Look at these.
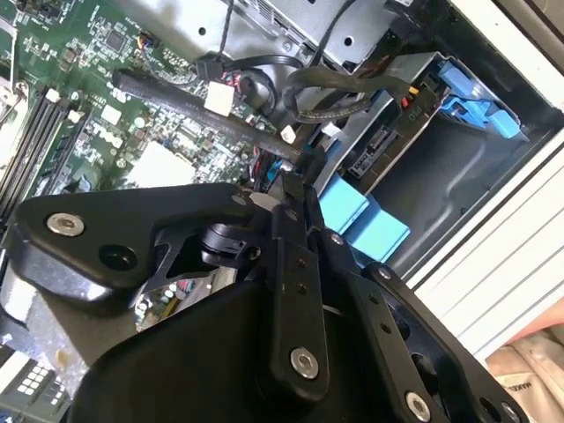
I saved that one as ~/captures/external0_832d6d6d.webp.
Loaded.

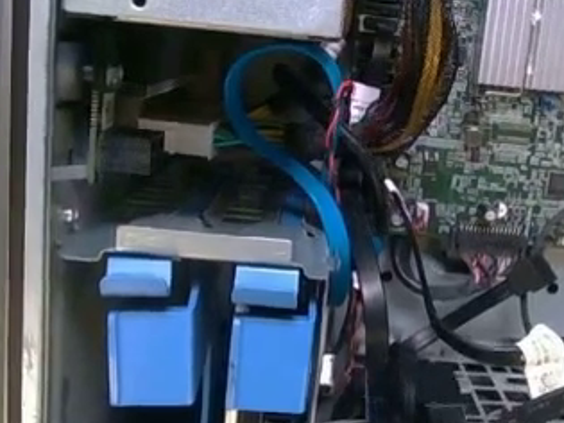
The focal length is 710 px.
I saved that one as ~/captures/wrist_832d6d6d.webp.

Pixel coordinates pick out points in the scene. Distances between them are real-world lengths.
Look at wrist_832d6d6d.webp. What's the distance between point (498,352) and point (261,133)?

6.4 inches.

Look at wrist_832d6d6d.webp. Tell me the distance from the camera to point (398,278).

12.9 inches.

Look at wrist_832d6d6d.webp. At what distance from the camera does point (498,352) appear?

12.8 inches.

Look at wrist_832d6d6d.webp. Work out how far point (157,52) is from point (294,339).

3.6 inches.

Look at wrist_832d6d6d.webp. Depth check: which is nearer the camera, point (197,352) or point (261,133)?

Point (197,352).

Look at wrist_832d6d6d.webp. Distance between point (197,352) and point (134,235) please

1.5 inches.

